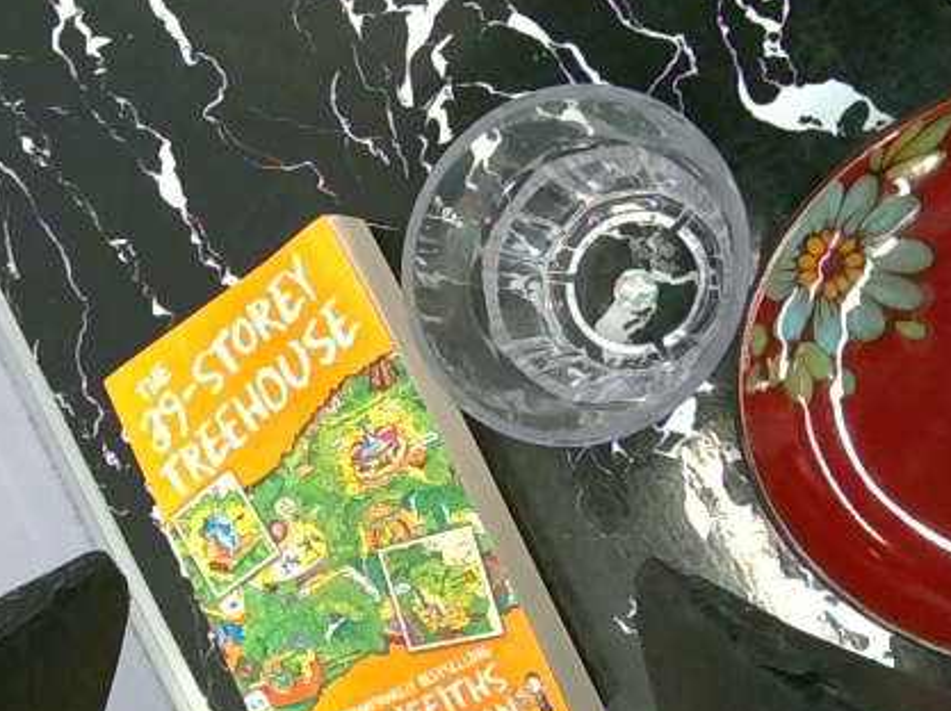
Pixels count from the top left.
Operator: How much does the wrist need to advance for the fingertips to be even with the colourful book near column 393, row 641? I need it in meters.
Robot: 0.075 meters
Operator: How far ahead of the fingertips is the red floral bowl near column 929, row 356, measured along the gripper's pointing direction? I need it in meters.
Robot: 0.100 meters
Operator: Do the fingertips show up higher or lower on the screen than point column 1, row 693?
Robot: higher
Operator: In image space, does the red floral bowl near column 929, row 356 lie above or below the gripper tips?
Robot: above
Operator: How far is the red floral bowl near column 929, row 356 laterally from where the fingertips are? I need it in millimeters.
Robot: right 151 millimeters
